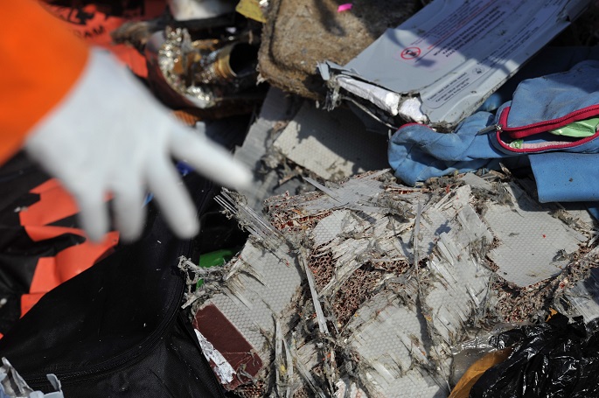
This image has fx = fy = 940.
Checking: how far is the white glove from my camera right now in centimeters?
~78.0 centimetres.
